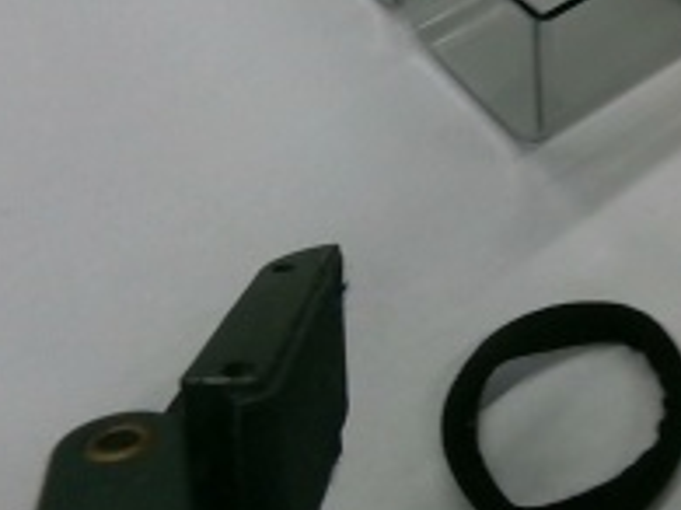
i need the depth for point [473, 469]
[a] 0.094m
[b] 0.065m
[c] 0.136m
c

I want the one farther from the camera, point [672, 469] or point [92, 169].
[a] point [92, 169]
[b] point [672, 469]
a

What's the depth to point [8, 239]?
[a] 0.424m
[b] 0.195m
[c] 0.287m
b

